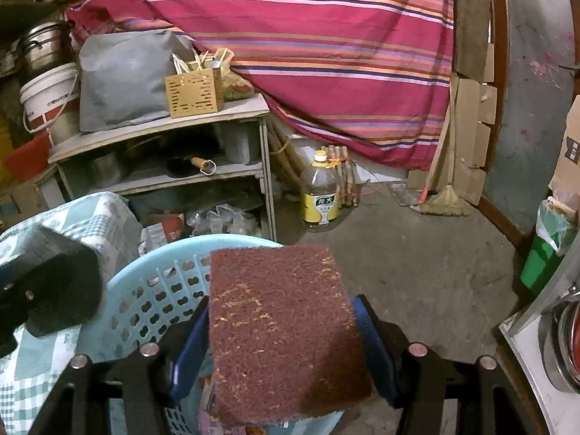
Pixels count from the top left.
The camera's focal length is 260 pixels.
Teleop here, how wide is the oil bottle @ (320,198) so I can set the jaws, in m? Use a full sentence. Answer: The real width of the oil bottle @ (320,198) is roughly 0.157 meters.
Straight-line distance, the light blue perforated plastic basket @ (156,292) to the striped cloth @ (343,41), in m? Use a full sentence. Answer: Going straight from the light blue perforated plastic basket @ (156,292) to the striped cloth @ (343,41) covers 1.093 meters.
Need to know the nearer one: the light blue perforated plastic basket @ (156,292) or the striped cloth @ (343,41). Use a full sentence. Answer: Between the striped cloth @ (343,41) and the light blue perforated plastic basket @ (156,292), the nearer to the camera turns out to be the light blue perforated plastic basket.
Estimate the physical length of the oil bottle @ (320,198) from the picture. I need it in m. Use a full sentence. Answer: In real life, the oil bottle @ (320,198) is about 0.339 meters long.
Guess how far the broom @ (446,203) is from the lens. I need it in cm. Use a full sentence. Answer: The range from the camera to the broom @ (446,203) is 117.2 centimeters.
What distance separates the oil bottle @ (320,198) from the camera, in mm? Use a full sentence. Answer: The estimated depth of the oil bottle @ (320,198) from the camera is 1015 millimeters.
